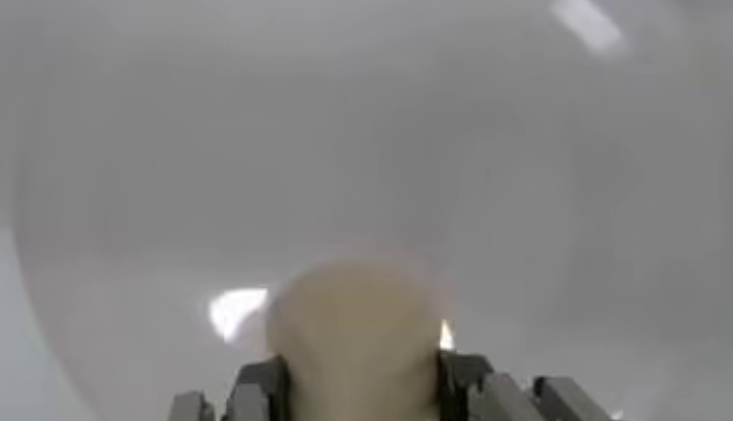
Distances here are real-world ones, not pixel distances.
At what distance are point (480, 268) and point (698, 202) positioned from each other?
0.361 ft

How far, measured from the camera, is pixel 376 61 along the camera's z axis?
0.32 m

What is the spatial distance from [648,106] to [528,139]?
0.06m

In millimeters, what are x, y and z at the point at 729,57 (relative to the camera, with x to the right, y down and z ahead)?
(179, -76, 346)

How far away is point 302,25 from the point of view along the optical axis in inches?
12.51

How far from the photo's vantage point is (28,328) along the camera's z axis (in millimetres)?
311

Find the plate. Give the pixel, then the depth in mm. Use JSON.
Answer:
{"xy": [138, 133], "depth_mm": 312}

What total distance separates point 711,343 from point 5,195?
347 mm

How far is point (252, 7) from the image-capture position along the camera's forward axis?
31.4cm

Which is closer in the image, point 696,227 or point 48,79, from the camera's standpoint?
point 48,79

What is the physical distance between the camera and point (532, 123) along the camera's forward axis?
331 millimetres

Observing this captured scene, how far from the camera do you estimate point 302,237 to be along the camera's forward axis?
12.76 inches

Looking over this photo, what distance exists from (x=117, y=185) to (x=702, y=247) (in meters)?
0.28

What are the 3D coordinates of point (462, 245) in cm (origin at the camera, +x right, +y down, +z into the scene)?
(4.5, 1.7, 33.1)

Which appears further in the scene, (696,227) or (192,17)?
(696,227)

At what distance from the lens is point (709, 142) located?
0.34 meters

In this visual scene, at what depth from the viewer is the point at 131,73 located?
310 mm
